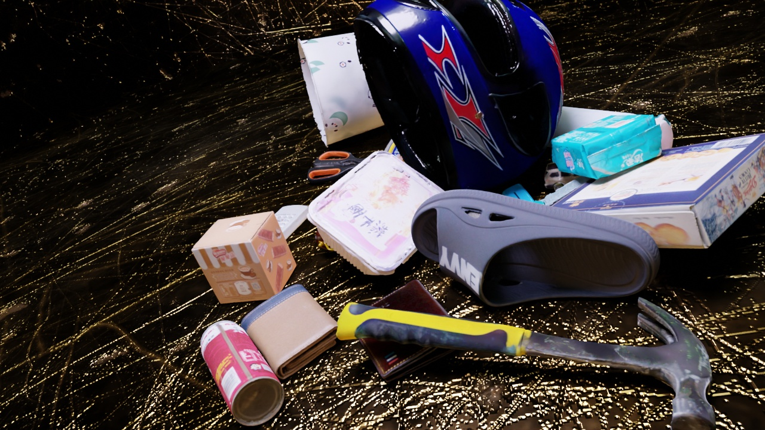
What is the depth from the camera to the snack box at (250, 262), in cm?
74.9
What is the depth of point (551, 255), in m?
0.53
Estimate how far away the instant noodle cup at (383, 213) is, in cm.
72.5
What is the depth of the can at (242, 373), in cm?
58.1
